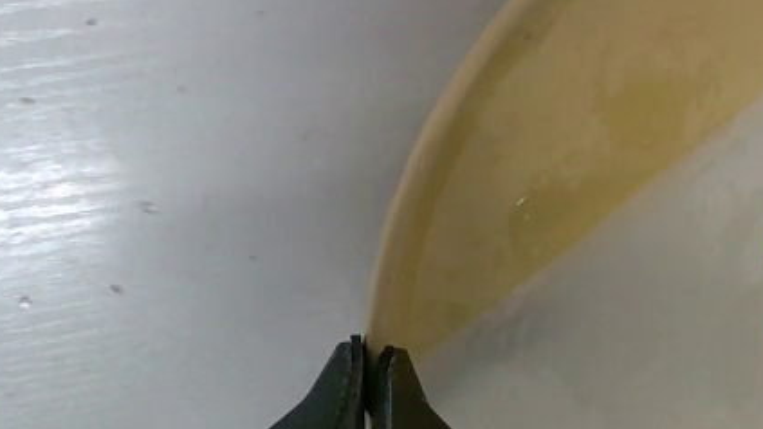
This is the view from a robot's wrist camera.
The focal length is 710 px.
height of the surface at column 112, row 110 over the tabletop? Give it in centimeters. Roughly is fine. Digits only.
0
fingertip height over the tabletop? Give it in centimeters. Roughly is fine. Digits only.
5
